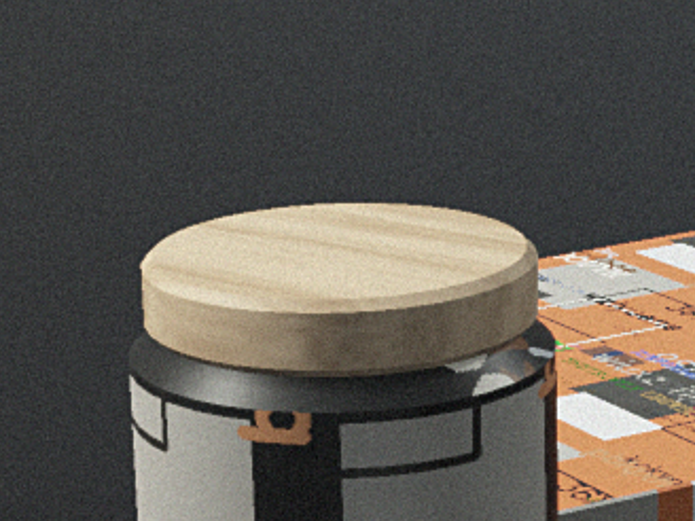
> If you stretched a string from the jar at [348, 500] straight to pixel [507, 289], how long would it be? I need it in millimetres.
50
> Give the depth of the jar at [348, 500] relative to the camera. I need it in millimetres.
504
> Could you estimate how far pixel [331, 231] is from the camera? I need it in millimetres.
547
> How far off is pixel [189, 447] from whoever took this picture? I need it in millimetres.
513
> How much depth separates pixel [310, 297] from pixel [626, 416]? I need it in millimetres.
219
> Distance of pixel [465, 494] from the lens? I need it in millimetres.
510
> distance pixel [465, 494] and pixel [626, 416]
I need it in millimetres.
216
